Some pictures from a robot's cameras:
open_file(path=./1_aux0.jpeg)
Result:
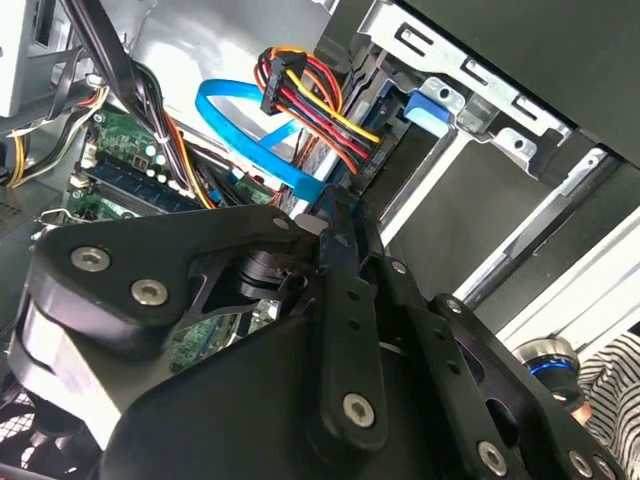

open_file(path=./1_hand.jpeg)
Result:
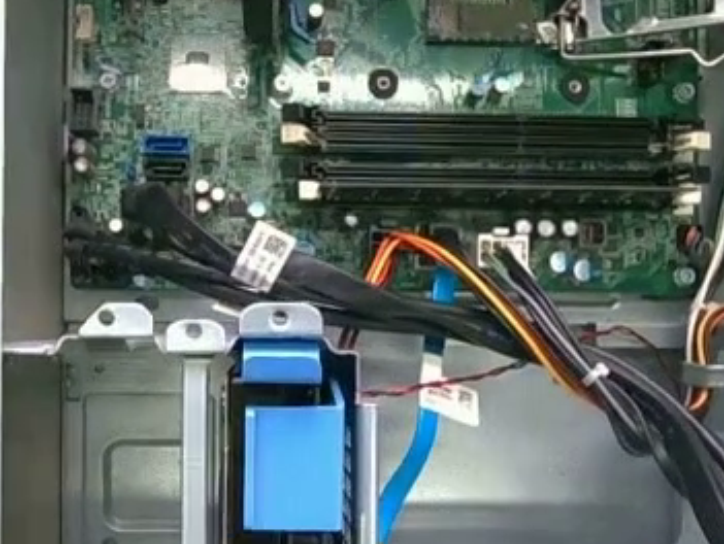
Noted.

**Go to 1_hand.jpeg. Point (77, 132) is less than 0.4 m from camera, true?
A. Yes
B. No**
A

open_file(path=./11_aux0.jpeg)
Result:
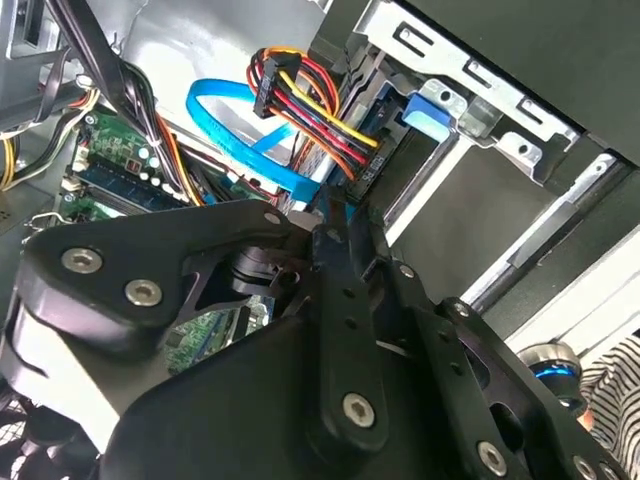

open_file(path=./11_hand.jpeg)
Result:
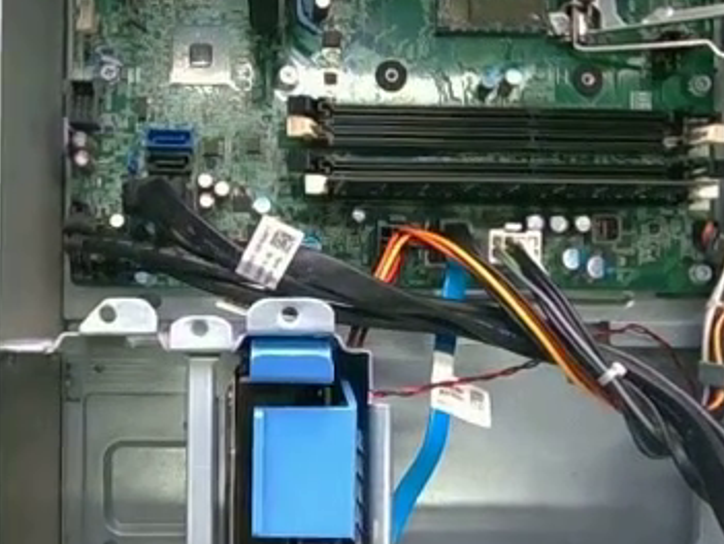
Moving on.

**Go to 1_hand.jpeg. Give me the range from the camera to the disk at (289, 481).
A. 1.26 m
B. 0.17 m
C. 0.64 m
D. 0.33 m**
B

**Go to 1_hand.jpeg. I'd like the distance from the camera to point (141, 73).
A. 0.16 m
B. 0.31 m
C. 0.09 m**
B

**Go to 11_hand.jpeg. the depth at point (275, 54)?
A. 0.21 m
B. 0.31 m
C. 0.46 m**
B

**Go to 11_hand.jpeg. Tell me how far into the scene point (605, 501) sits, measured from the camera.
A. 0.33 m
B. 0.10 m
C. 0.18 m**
A

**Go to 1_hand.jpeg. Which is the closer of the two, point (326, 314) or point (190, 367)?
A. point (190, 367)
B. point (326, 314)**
A

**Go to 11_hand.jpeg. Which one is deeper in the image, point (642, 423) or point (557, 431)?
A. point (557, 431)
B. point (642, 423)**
A

